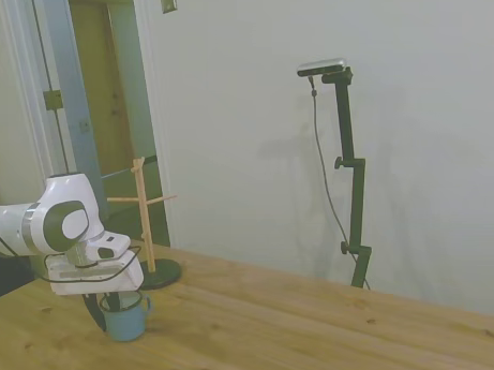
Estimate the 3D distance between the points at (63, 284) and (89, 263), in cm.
9.3
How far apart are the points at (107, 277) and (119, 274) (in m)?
0.028
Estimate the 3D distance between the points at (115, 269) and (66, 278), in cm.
11.3
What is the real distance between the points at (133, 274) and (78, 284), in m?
0.129
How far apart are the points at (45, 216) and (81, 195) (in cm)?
10.0
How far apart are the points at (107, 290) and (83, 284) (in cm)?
5.4
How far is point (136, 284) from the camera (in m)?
0.832
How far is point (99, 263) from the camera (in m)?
0.828
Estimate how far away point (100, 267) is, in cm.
84.5
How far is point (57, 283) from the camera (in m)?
0.880
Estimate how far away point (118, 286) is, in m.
0.844
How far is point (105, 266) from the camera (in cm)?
83.7
